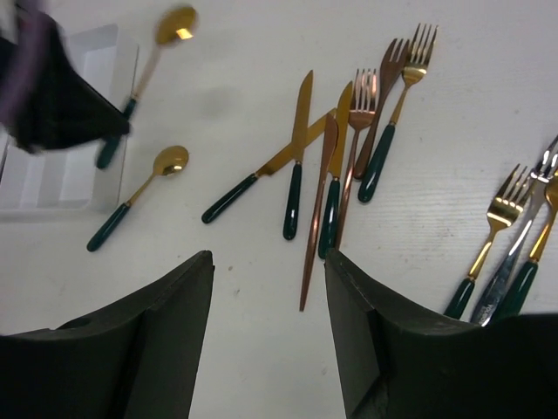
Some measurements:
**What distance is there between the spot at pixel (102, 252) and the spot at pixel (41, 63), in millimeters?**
approximately 268 millimeters

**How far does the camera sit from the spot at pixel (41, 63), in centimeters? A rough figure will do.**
approximately 24 centimeters

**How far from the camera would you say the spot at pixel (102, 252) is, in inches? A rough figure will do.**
approximately 18 inches

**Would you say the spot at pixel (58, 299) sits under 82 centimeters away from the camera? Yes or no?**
yes

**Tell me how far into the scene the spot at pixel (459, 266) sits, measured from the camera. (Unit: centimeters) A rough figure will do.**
approximately 31 centimeters

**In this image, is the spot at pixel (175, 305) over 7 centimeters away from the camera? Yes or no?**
yes

